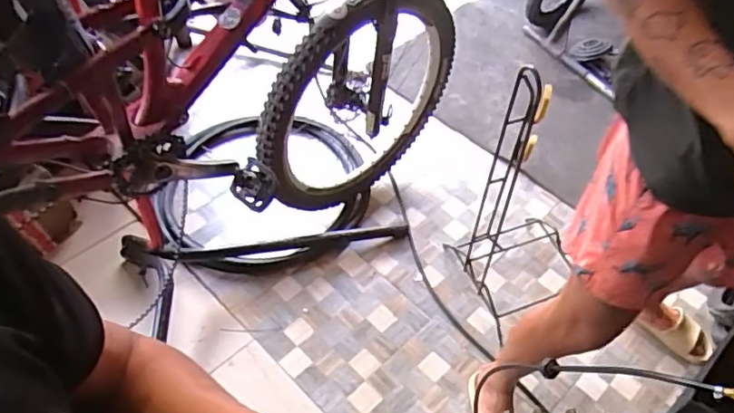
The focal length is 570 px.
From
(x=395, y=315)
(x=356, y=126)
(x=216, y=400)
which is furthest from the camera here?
(x=356, y=126)

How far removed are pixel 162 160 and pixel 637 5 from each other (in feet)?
2.494

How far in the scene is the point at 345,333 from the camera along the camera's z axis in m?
1.601

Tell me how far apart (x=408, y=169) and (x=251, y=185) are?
97.2cm

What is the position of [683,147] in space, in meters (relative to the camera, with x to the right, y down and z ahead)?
(0.410, -0.077, 0.728)

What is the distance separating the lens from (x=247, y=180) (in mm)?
1128

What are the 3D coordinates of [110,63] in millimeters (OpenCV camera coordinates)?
(-369, -205, 857)

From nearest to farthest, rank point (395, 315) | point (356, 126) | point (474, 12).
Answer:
point (395, 315)
point (356, 126)
point (474, 12)

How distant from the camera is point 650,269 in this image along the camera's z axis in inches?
33.86

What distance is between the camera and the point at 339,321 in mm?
1619

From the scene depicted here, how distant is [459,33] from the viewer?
241.4cm

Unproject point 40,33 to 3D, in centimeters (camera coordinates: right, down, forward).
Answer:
(-86.6, -46.0, 159.1)

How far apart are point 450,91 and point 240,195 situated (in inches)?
52.30

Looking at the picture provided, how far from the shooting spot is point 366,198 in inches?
73.45

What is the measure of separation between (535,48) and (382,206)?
1039 mm

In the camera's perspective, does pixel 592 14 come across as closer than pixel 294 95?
No

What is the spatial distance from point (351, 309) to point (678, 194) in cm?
103.8

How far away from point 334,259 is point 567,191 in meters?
0.850

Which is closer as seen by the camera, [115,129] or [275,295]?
[115,129]

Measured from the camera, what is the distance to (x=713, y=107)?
0.578 meters

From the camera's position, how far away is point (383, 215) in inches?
73.09

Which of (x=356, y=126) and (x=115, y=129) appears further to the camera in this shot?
(x=356, y=126)

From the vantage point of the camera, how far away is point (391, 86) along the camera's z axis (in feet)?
6.881
